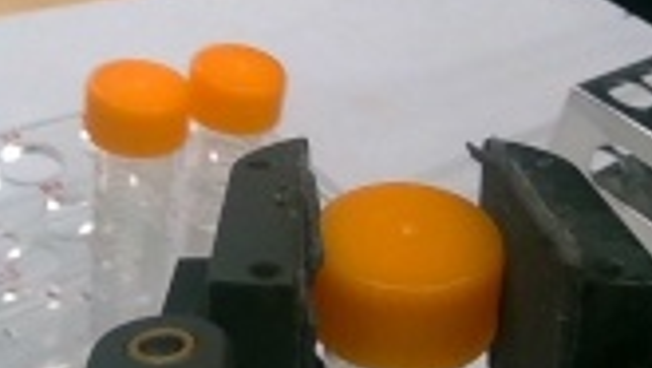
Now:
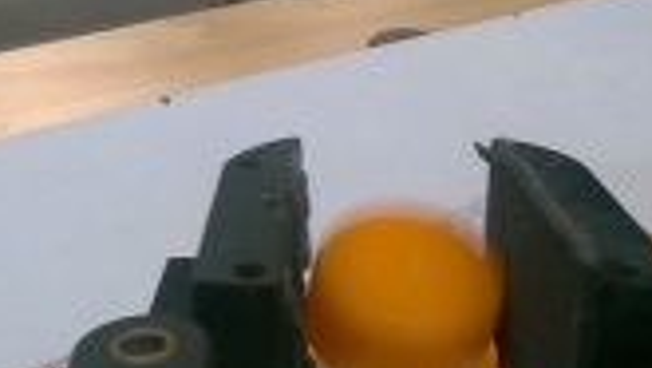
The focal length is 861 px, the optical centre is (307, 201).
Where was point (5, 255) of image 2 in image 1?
out of view
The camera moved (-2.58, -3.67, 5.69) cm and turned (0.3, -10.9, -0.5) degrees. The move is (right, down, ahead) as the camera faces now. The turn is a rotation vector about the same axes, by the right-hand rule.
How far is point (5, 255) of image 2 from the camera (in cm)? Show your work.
In image 1: out of view, so can't triangulate
Depth by eye ≈ 29.1 cm
